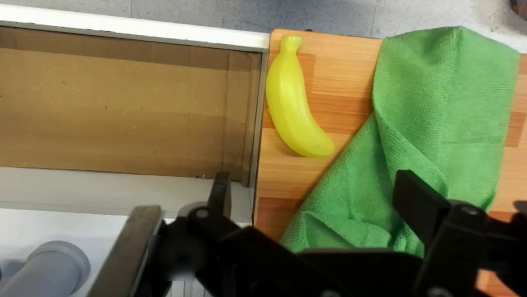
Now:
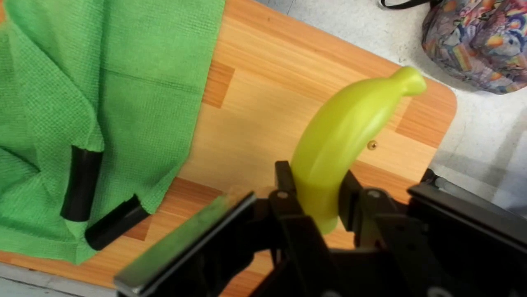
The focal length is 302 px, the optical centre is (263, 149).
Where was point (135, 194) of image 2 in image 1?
hidden
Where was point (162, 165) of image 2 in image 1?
[476, 204]
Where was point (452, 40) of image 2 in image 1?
out of view
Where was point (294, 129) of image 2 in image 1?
out of view
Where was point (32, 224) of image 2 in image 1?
hidden
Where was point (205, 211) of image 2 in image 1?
on the gripper
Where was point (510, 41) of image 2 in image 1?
out of view
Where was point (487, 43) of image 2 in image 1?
out of view
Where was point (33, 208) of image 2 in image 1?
hidden
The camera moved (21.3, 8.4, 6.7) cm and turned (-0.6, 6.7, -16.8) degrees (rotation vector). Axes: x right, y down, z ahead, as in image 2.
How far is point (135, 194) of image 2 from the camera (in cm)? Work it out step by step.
Same point in image 1: hidden, so can't triangulate
Depth by eye: about 22.8 cm
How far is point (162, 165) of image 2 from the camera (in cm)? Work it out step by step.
Same point in image 1: (476, 204)
Lens distortion: small
With the camera's turn undone = (476, 204) rotated by (0.6, -6.7, 16.8) degrees = (405, 247)
Shift in x = 405 - 162 = 243 px
Pixels from centre = 405 - 263 = 142 px
Depth = (focal length * move right - pixels from centre * move ahead) / shift = (302 * 21.3 - 142 * 6.7) / 243 = (6432.6 - 951.4) / 243 = 5481.2 / 243 = 22.6 cm
